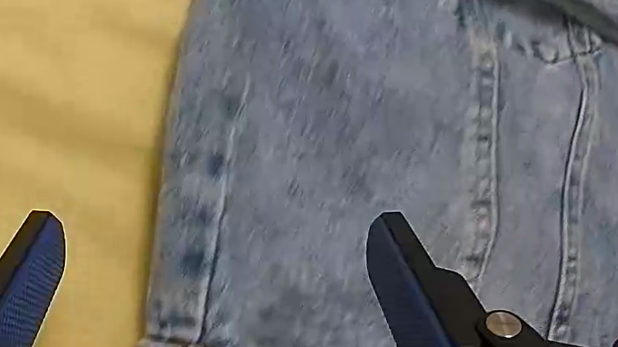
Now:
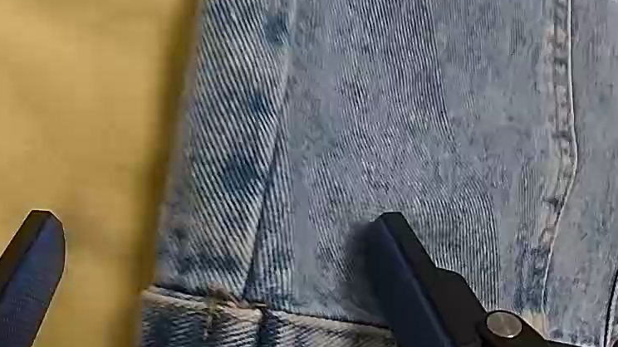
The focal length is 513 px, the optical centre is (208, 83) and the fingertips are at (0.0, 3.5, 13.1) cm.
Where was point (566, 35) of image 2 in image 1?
[492, 113]
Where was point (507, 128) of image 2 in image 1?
[427, 203]
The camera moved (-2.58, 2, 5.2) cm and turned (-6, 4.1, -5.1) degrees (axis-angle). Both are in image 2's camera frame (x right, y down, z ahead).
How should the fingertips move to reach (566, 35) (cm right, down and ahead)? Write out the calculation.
Same point in image 1: (492, 113)
Lens distortion: too large to triangulate
Depth ≈ 16.1 cm
Right of the camera ≈ 13.7 cm
Down from the camera ≈ -1.9 cm
From the fingertips = (right, down, depth) - fingertips = (13.7, -1.9, 16.1) - (0.0, 3.5, 13.1) = (13.7, -5.4, 3.0) cm
Between the fingers? no
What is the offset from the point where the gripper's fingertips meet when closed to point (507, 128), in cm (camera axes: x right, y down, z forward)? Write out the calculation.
Same point in image 1: (427, 203)
Lens distortion: too large to triangulate
Depth ≈ 14.1 cm
Right of the camera ≈ 9.4 cm
Down from the camera ≈ 1.4 cm
From the fingertips = (right, down, depth) - fingertips = (9.4, 1.4, 14.1) - (0.0, 3.5, 13.1) = (9.4, -2.1, 1.0) cm
Between the fingers? no
